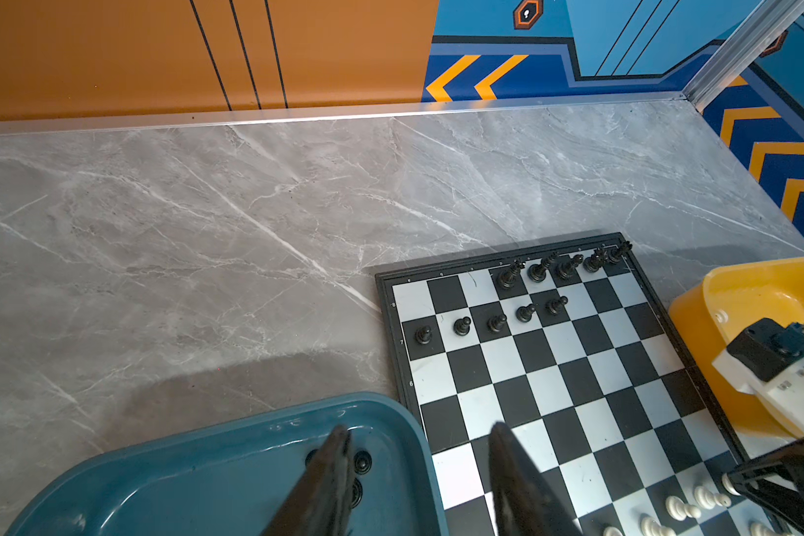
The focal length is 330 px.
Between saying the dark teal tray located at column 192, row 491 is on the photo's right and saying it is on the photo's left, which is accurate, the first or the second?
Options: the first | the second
the second
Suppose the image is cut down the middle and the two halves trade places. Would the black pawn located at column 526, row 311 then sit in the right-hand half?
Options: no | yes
no
